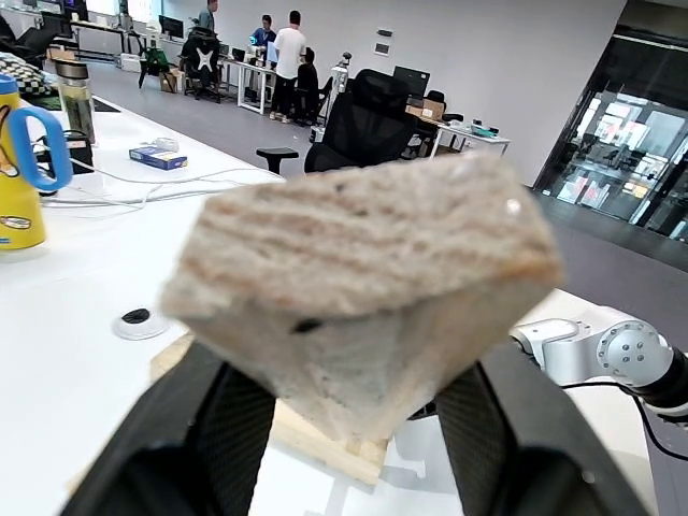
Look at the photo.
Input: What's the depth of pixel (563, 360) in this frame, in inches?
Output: 11.7 in, roughly.
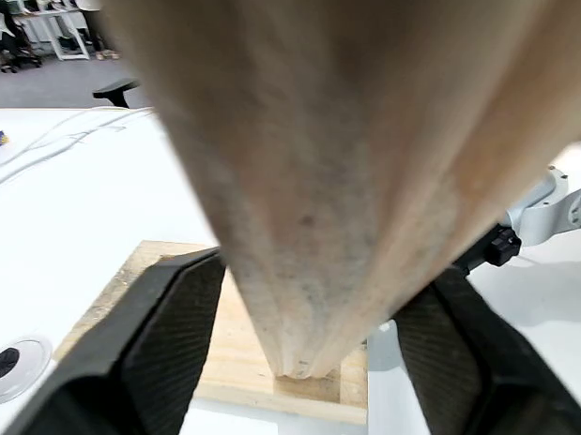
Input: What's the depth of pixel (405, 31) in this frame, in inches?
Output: 1.6 in, roughly.
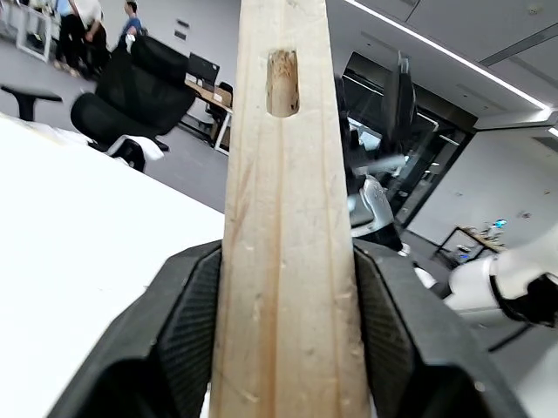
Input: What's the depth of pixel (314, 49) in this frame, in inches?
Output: 4.3 in, roughly.
